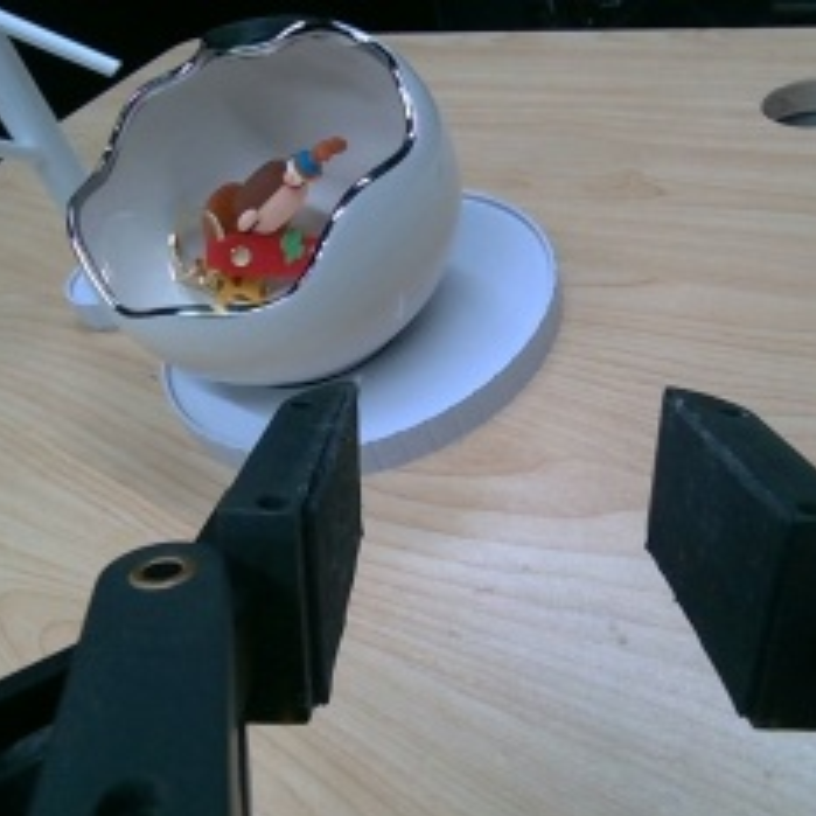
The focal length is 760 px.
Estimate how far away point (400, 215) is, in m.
0.234
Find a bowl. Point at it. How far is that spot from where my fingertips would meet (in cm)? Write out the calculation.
Where the fingertips would meet: pixel (507, 464), depth ≈ 11.2 cm
Bowl: pixel (295, 99), depth ≈ 29.0 cm
Forward = object depth - fingertip depth = 29.0 - 11.2 = 17.8 cm
Right of the fingertips ≈ -6.6 cm
Down from the fingertips ≈ -12.9 cm
Distance = √(forward² + right² + down²) = √(17.8² + (-6.6)² + (-12.9)²) = 23.0 cm
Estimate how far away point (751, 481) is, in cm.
8.0
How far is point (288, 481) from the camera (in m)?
0.080
